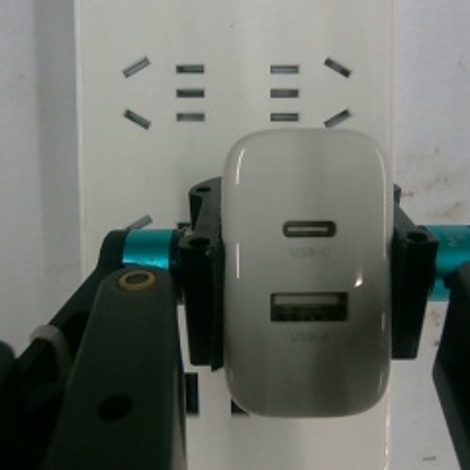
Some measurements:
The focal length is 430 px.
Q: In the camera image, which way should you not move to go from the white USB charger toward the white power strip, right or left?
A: right
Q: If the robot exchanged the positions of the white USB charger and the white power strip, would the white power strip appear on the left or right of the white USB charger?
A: right
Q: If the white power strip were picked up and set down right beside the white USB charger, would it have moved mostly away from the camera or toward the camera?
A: toward the camera
